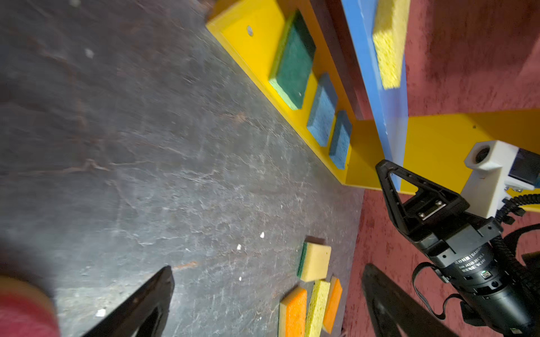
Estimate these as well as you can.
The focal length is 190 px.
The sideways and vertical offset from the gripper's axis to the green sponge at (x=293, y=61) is 1.6 inches right and 3.7 inches up.
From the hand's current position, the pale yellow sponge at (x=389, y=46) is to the right.
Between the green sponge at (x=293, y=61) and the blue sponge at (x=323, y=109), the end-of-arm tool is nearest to the green sponge.
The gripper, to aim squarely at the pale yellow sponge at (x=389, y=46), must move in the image up.
